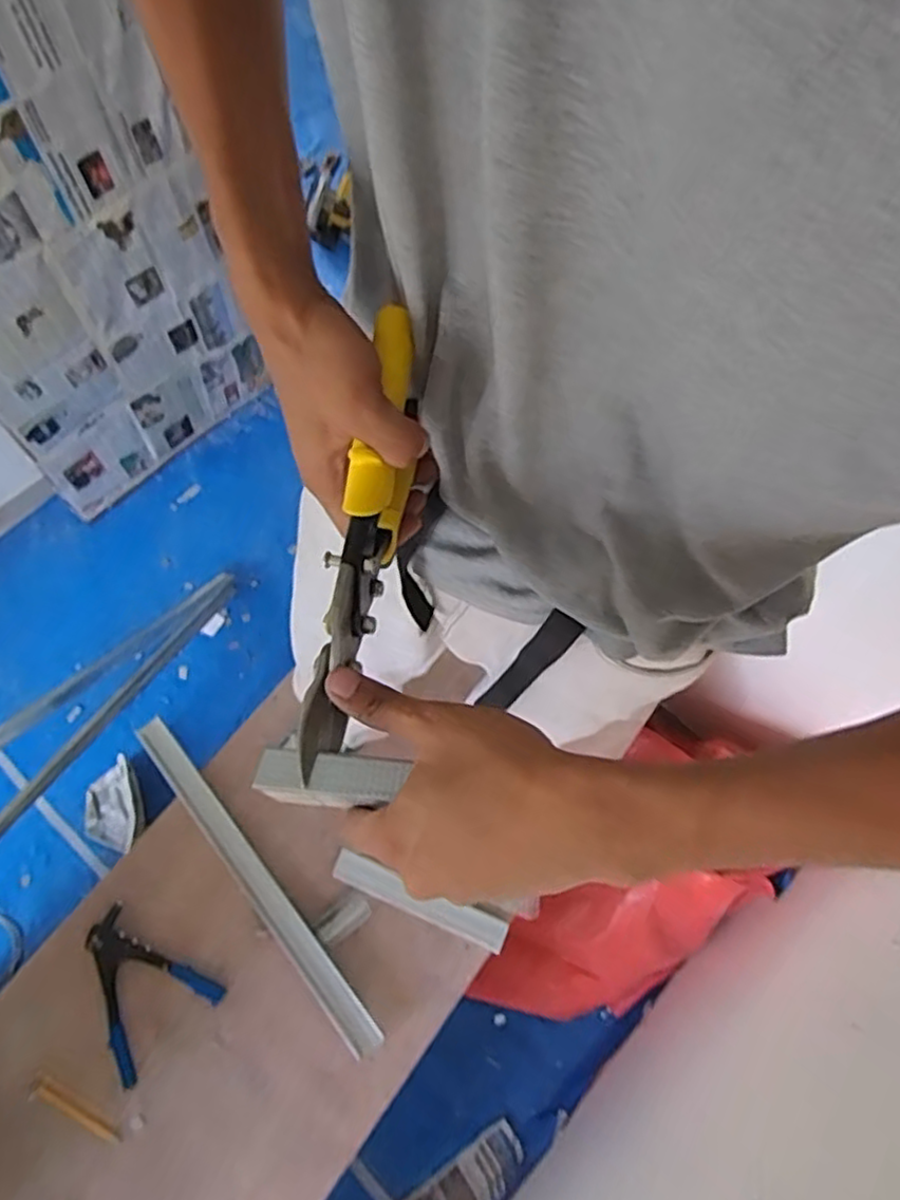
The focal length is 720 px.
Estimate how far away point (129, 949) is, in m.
1.161
